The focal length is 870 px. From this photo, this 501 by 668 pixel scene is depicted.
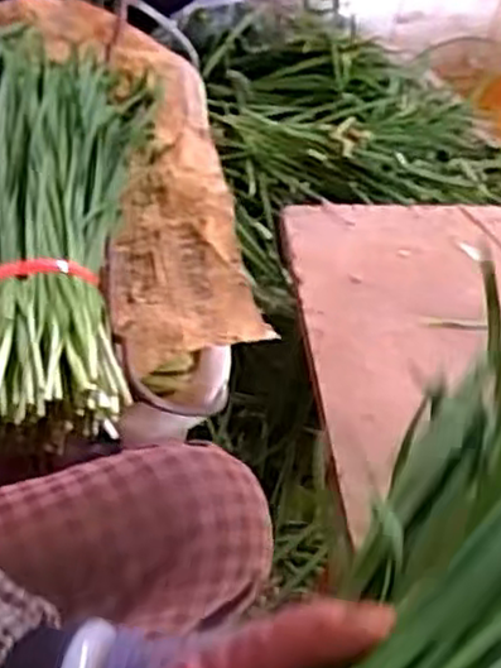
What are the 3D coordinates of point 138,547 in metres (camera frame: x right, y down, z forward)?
(-0.060, 0.113, 0.451)

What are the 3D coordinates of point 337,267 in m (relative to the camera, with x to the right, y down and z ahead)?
(0.072, -0.054, 0.765)

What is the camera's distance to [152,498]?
0.459 meters

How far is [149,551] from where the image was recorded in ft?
1.480

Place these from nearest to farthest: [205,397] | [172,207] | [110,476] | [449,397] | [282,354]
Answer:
[449,397] → [110,476] → [205,397] → [172,207] → [282,354]

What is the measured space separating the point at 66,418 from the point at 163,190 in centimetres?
27.9

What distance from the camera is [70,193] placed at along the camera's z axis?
0.703 metres

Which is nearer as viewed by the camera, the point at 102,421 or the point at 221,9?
the point at 102,421

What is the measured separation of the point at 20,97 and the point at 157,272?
0.201m

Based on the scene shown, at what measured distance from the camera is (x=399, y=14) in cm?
129.7

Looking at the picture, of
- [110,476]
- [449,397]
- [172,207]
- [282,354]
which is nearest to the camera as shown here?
[449,397]

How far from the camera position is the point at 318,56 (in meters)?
1.161

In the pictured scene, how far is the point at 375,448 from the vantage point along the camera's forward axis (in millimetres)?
639

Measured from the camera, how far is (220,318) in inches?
26.90

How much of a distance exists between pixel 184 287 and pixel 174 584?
316 millimetres

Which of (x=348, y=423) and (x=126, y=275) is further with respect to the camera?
(x=126, y=275)

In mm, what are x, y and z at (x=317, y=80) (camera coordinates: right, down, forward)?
(78, -307, 1142)

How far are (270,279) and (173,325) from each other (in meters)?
0.366

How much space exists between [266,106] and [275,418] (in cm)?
39.6

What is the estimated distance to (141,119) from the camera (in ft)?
2.806

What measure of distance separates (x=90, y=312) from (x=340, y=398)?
200 mm

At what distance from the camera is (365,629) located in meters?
0.305

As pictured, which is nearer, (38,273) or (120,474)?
(120,474)
